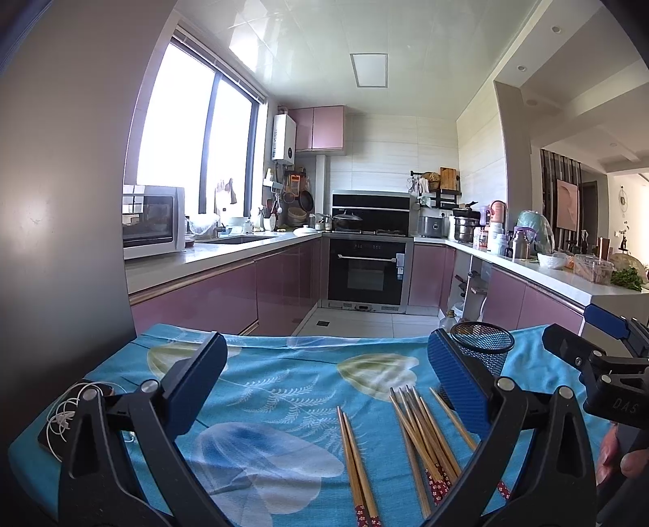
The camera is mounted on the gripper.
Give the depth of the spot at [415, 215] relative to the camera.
2.74 metres
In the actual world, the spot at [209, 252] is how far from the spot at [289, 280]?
0.79 metres
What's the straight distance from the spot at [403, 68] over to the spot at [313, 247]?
1.87 metres
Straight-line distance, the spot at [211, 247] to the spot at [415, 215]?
2.33 metres
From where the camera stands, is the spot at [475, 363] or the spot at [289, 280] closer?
The spot at [475, 363]
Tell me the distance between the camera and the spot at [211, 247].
1.08 metres
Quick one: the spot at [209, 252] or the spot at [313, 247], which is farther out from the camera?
The spot at [313, 247]
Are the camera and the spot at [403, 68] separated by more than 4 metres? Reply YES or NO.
NO
